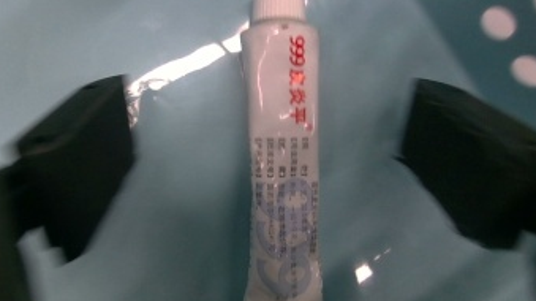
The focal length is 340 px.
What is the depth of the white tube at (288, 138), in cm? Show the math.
Real size: about 1.7 cm
Opposite edges: (250, 138), (317, 138)
Size in pixels = 317 - 250 = 67 px
Depth = focal length * real size / size in pixels = 340 * 1.7 / 67 = 8.6 cm
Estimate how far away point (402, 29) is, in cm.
10.8
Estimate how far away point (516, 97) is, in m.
0.096
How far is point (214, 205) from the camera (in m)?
0.107
